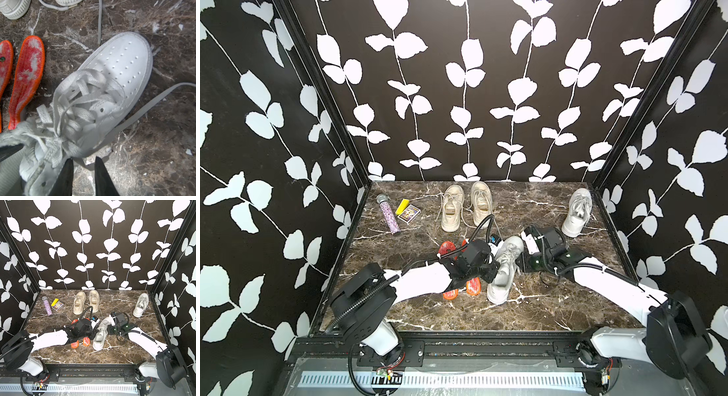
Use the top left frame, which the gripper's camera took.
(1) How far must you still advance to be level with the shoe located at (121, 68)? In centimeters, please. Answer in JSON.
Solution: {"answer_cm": 7.1}
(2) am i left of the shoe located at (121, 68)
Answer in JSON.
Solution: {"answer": true}
